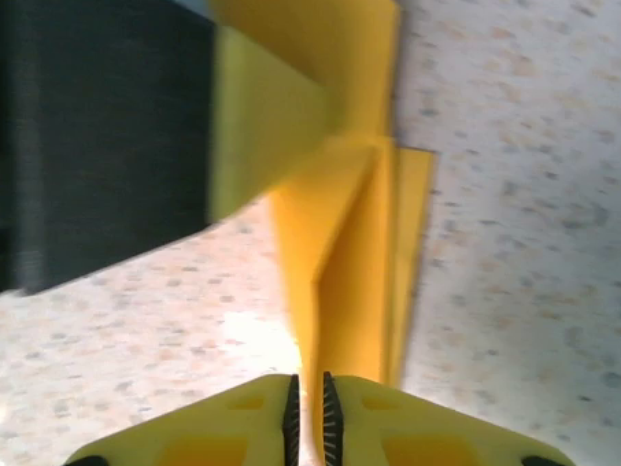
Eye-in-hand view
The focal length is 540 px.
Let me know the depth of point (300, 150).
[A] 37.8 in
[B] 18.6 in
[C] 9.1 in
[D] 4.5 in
D
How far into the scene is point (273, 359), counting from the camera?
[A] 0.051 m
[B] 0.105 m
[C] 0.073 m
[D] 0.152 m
D
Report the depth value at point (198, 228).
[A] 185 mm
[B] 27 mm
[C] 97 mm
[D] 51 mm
C
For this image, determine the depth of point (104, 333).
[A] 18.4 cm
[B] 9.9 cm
A
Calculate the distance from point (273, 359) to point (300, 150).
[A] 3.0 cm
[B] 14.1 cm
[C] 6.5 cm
C
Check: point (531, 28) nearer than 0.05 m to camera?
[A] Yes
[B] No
B
